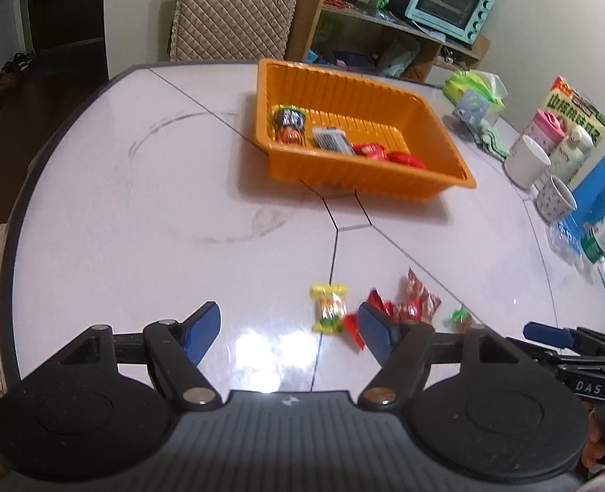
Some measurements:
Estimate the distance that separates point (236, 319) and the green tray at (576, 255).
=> No green tray in this image.
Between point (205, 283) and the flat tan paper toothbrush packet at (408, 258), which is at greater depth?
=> Not visible.
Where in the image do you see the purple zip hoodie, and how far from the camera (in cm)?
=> Not in this picture.
